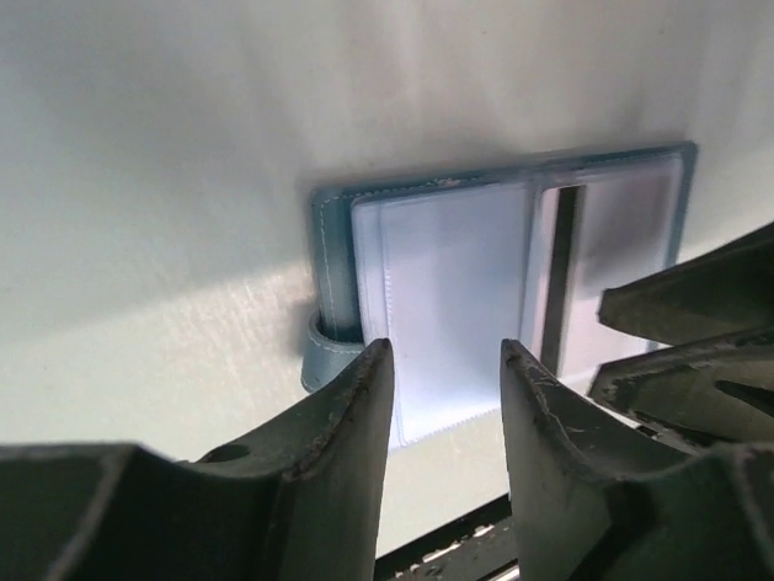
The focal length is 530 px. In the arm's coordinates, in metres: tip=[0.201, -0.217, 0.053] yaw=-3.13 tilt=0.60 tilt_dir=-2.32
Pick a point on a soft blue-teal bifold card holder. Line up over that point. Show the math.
Soft blue-teal bifold card holder: at (434, 248)
Going straight down, the gripper lands at: (402, 300)
Offset right in the image ≈ 0.013 m
Offset up in the image ≈ 0.017 m
Image right, in the arm's axes = (cos(yaw), sin(yaw)) = (cos(-3.13), sin(-3.13)) = (-1.000, -0.012)
Image up, in the arm's axes = (-sin(yaw), cos(yaw)) = (0.012, -1.000)
Move = offset right * image right + offset up * image up = 0.013 * (-1.000, -0.012) + 0.017 * (0.012, -1.000) = (-0.013, -0.017) m
Target = tip + move = (0.201, -0.217) + (-0.013, -0.017) = (0.188, -0.234) m
Length of the move = sqrt((-0.013)^2 + (-0.017)^2) = 0.021 m
Lined up already (within 0.02 m)? 0.021 >= 0.02, so no
